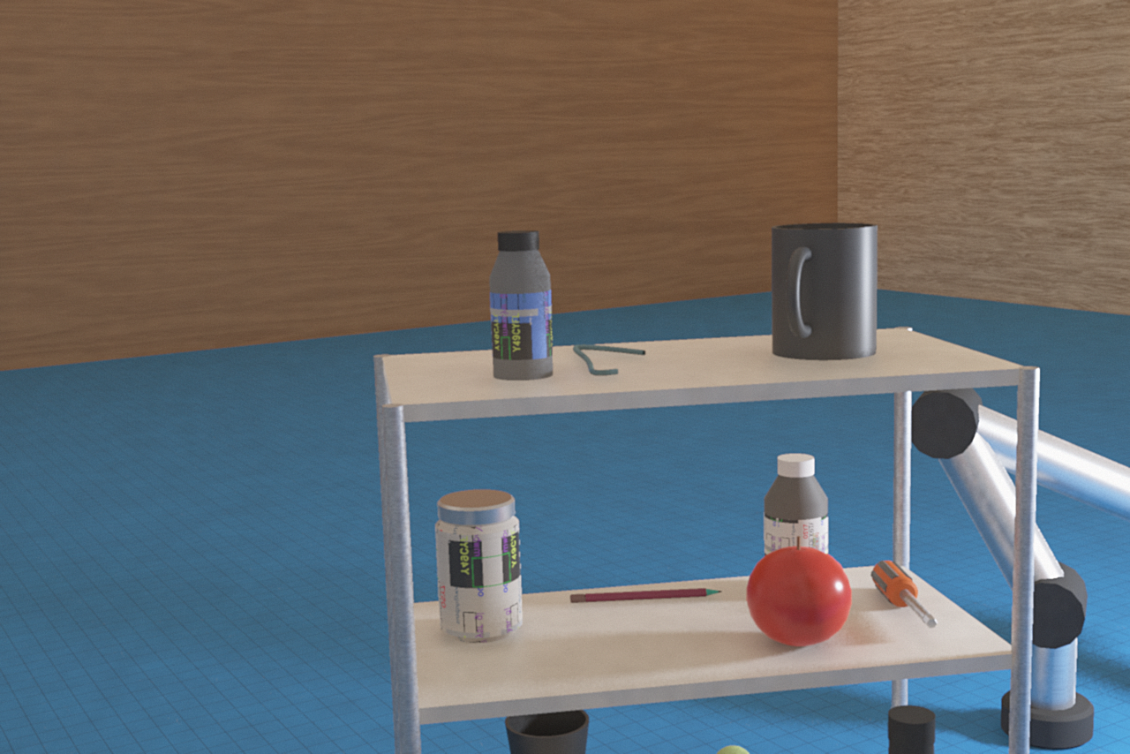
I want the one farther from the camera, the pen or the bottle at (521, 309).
pen
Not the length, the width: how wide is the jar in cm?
6.3
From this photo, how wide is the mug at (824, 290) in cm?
7.8
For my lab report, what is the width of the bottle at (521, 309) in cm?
4.2
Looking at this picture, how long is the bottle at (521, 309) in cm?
10.6
